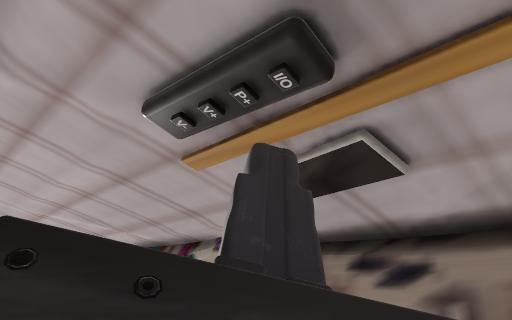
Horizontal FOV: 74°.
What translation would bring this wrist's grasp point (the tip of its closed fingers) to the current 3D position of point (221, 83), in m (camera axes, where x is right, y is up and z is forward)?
(-0.030, 0.056, 0.089)

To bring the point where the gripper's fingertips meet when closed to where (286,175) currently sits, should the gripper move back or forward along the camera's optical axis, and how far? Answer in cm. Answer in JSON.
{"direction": "back", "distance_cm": 2.5}

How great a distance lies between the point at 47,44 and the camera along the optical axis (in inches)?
10.74

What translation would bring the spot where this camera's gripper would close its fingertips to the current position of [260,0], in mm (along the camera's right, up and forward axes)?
(-3, 98, 52)

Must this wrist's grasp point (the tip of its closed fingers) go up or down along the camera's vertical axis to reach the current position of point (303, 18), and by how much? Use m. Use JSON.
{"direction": "up", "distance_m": 0.089}

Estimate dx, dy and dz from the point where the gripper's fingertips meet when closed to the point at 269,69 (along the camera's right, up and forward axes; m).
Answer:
(0.003, 0.060, 0.066)

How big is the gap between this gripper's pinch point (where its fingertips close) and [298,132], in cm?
15.0

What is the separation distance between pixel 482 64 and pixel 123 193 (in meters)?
0.497

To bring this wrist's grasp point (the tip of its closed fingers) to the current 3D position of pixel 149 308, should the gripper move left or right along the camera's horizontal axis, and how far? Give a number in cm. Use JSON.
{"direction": "left", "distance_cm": 2.3}

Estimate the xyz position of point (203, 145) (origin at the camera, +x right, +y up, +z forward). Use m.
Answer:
(-0.055, 0.015, 0.359)

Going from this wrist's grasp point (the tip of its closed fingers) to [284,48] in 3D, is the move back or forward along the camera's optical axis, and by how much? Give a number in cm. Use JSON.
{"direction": "forward", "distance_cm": 5.1}

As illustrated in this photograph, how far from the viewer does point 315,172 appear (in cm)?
34.5

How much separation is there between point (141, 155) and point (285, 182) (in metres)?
0.328

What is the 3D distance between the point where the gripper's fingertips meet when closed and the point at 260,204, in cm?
4.8

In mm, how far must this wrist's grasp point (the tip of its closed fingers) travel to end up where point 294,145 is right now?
177

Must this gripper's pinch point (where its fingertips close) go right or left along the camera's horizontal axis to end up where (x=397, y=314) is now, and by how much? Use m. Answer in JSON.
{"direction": "right", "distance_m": 0.021}

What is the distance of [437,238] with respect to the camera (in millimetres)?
432

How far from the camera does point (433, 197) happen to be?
370 millimetres

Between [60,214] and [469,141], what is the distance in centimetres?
74.3

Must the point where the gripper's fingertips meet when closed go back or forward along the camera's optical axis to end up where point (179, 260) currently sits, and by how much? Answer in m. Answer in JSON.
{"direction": "back", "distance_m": 0.089}
